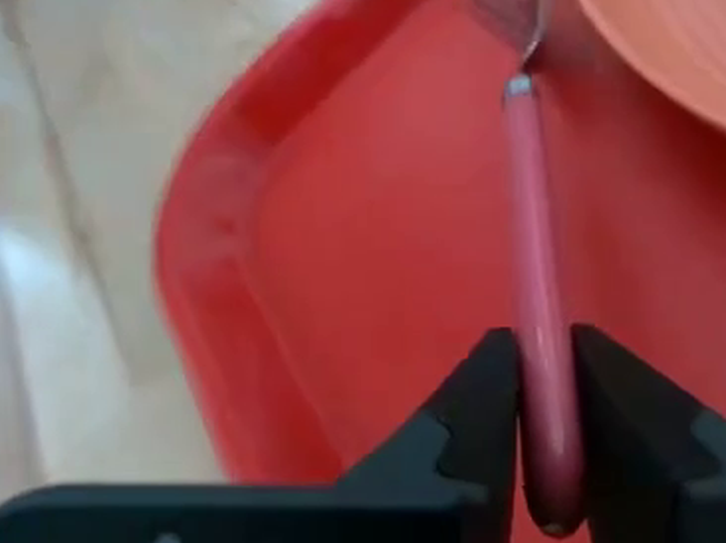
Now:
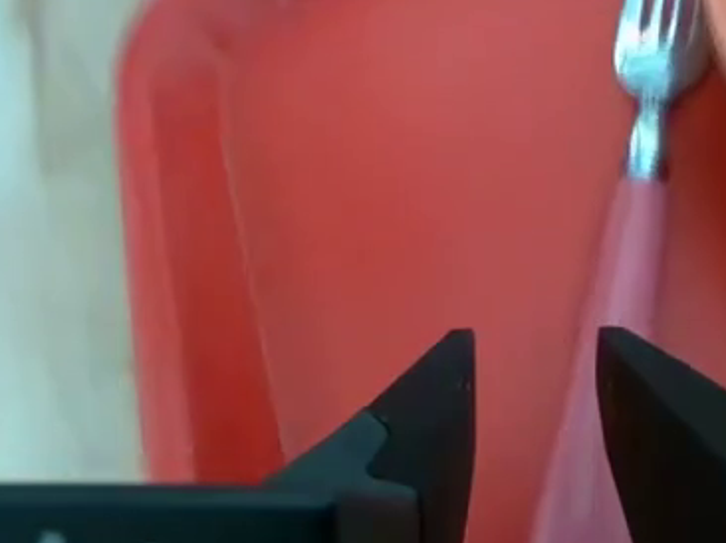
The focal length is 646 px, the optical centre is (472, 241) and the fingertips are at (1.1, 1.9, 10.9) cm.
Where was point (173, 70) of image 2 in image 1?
[199, 269]
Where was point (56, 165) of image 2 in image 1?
[141, 379]
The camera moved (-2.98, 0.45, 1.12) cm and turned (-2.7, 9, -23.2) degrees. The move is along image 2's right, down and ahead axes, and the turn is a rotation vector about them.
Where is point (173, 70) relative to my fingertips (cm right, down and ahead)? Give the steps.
Same point in image 1: (199, 269)
Lens distortion: small
Corrected for the turn = (199, 269) rotated by (2.7, -9, 23.2) degrees = (90, 99)
Parallax in x = 90 - 173 = -83 px
Pixels from centre = 90 - 472 = -382 px
Depth = (focal length · move right - pixels from centre · move ahead) / parallax = (646 · (-2.98) - (-382) · 1.12) / (-83) = (-1925.08 - (-427.84)) / (-83) = -1497.24 / (-83) = 18.0 cm
Right of the camera = (x - centre x) · depth / focal length = (173 - 472) · 18.0 / 646 = -8.3 cm
Down from the camera = (y - centre y) · depth / focal length = (70 - 241) · 18.0 / 646 = -4.8 cm
Offset = (right, down, depth) - fingertips = (-8.3, -4.8, 18.0) - (1.1, 1.9, 10.9) = (-9.4, -6.7, 7.1) cm
Is that point where the fingertips would close? no
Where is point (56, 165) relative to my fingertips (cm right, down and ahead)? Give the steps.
Same point in image 1: (141, 379)
Lens distortion: small
Corrected for the turn = (141, 379) rotated by (2.7, -9, 23.2) degrees = (-21, 184)
Parallax in x = -21 - 56 = -77 px
Pixels from centre = -21 - 472 = -493 px
Depth = (focal length · move right - pixels from centre · move ahead) / parallax = (646 · (-2.98) - (-493) · 1.12) / (-77) = (-1925.08 - (-552.16)) / (-77) = -1372.92 / (-77) = 17.8 cm
Right of the camera ≈ -11.6 cm
Down from the camera ≈ -2.1 cm
Offset = (right, down, depth) - fingertips = (-11.6, -2.1, 17.8) - (1.1, 1.9, 10.9) = (-12.7, -4.0, 6.9) cm
Is that point where the fingertips would close? no
